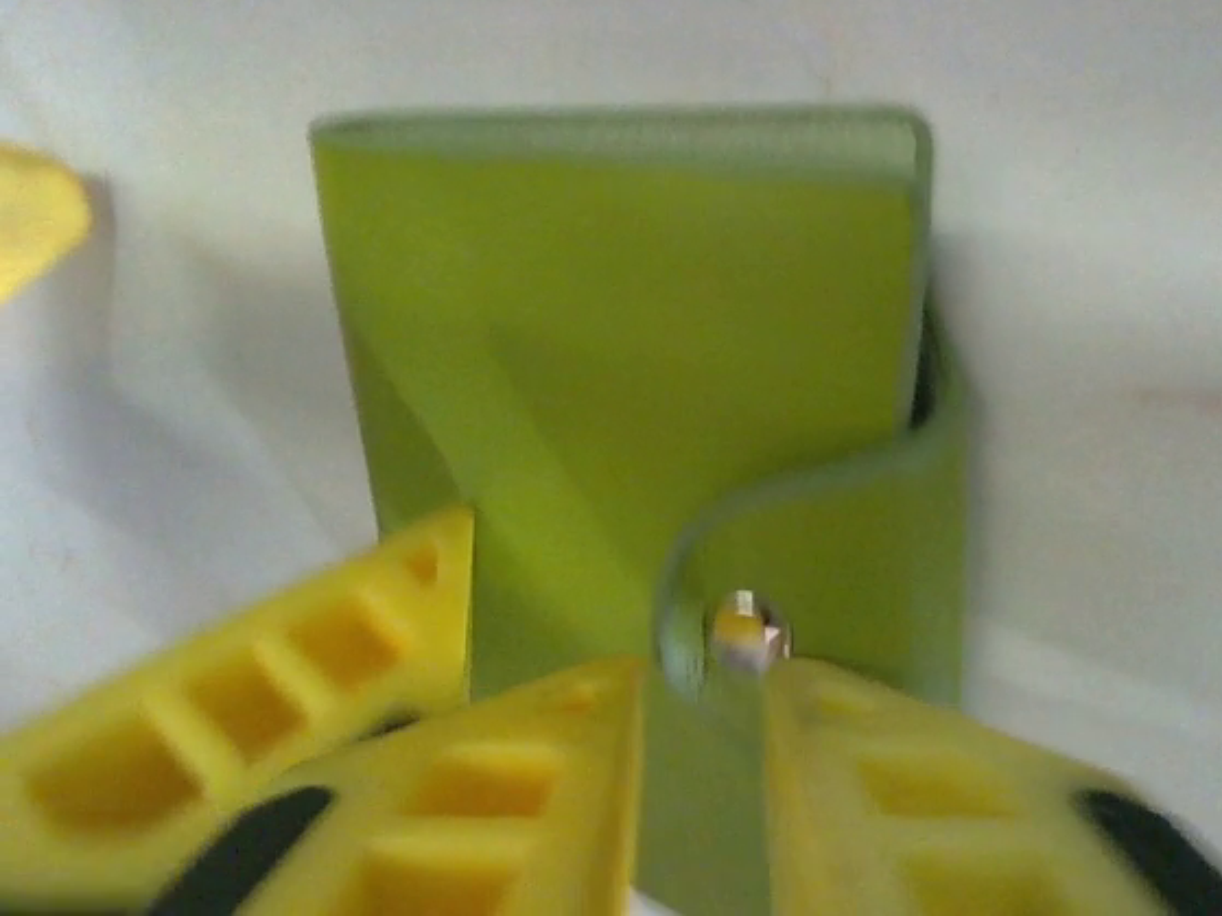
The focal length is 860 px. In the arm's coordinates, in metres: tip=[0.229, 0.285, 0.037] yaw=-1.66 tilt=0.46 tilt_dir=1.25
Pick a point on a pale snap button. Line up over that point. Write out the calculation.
Pale snap button: at (746, 630)
Spot straight below the gripper: (736, 658)
Offset right in the image ≈ 0.001 m
Offset up in the image ≈ 0.004 m
Image right, in the arm's axes = (cos(yaw), sin(yaw)) = (cos(-1.66), sin(-1.66)) = (-0.089, -0.996)
Image up, in the arm's axes = (-sin(yaw), cos(yaw)) = (0.996, -0.089)
Move = offset right * image right + offset up * image up = 0.001 * (-0.089, -0.996) + 0.004 * (0.996, -0.089) = (0.004, -0.001) m
Goal = tip + move = (0.229, 0.285) + (0.004, -0.001) = (0.233, 0.284) m
Length of the move = sqrt(0.004^2 + (-0.001)^2) = 0.004 m
Lined up already (within 0.02 m)? 0.004 < 0.02, so yes
